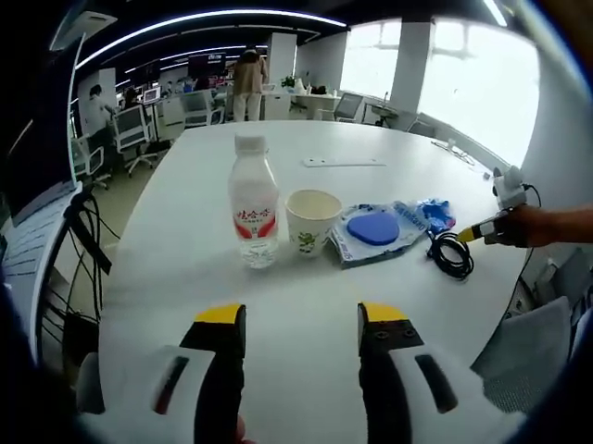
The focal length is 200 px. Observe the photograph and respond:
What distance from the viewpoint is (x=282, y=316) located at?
210 millimetres

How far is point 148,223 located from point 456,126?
3.039 metres

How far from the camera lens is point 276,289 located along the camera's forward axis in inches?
9.39

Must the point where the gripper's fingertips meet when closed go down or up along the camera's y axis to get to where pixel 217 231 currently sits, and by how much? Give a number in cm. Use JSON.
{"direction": "up", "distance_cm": 3.1}

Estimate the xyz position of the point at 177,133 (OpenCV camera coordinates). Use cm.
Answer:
(-255.2, -177.2, 310.5)

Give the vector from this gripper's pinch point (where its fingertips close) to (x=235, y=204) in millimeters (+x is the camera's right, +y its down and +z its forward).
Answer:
(-64, -66, 63)

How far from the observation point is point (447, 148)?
1207 mm

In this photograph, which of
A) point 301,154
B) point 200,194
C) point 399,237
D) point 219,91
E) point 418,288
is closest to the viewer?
point 418,288

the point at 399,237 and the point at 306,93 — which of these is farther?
the point at 306,93

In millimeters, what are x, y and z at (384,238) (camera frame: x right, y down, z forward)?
(139, 31, 313)

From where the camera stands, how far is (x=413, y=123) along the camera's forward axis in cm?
126.2

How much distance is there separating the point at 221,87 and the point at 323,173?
321.4cm

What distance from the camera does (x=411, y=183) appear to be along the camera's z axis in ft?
1.718

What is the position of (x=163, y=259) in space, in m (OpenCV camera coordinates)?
(-0.216, 0.061, 0.244)

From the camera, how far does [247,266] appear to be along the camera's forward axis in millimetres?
260

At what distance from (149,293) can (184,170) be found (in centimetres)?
37.5

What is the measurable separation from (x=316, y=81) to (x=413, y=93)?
344.2 cm

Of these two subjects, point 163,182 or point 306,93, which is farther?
point 306,93

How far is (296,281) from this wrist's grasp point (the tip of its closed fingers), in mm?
129

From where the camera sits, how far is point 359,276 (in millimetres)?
264

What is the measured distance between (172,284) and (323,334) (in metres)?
0.209

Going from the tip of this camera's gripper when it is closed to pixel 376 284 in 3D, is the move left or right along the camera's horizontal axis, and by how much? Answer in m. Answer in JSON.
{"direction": "right", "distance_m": 0.108}

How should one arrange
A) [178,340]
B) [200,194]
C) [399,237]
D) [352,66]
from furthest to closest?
1. [352,66]
2. [200,194]
3. [399,237]
4. [178,340]

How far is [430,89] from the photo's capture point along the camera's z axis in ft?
6.207

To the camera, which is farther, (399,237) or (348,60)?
(348,60)

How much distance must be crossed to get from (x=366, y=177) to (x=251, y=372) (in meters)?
0.506

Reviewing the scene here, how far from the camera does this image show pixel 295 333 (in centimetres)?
19.5
